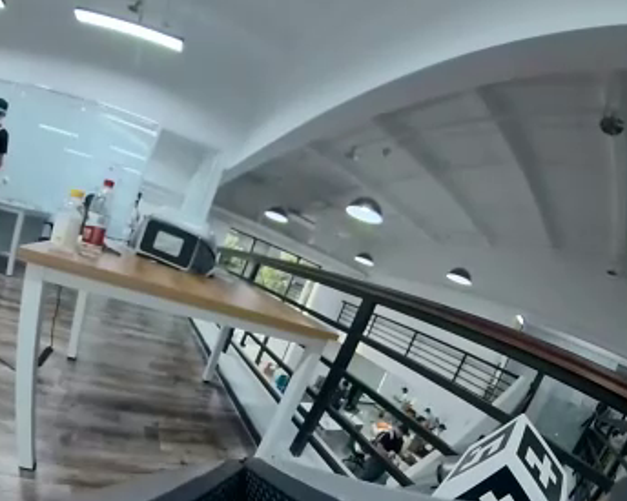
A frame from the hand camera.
distance from the surface at (451, 239) to the surface at (336, 285) (cm): 648
distance from the surface at (39, 215) to the surface at (159, 221) (cm): 289
distance from the surface at (4, 290) to the surface at (230, 452) (cm): 251
the surface at (177, 436) depth estimate (cm): 100
nearer of the surface at (39, 215) and the surface at (159, 221): surface at (159, 221)
farther of the surface at (451, 239) and the surface at (4, 290): surface at (451, 239)
range to the surface at (230, 452) (cm): 106
depth to the surface at (336, 285) (cm): 147
